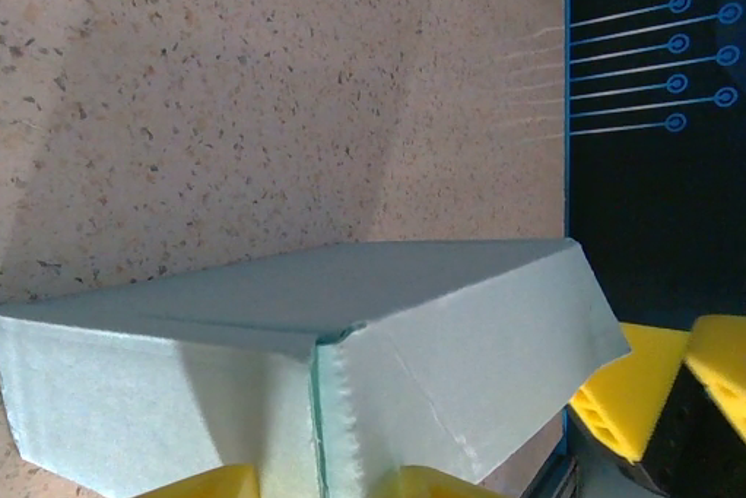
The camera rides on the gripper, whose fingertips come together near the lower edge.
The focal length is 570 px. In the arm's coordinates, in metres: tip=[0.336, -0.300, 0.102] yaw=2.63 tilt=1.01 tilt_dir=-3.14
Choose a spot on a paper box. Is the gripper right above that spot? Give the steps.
Paper box: pixel (332, 367)
Going straight down, the gripper lands at: (318, 495)
Gap right in the image ≈ -0.007 m (measured in the arm's xy plane; from this camera angle, the point appears right of the landing spot)
Gap up in the image ≈ 0.023 m
Image right, in the arm's axes = (cos(yaw), sin(yaw)) = (cos(2.63), sin(2.63)) = (-0.872, 0.490)
Image up, in the arm's axes = (-sin(yaw), cos(yaw)) = (-0.490, -0.872)
Move = gap right × image right + gap up × image up = -0.007 × (-0.872, 0.490) + 0.023 × (-0.490, -0.872) = (-0.005, -0.023) m
Target = tip + move = (0.336, -0.300) + (-0.005, -0.023) = (0.331, -0.323) m
Length of the move = √((-0.005)² + (-0.023)²) = 0.024 m
Lined up (within 0.02 m)? 0.024 ≥ 0.02, so no
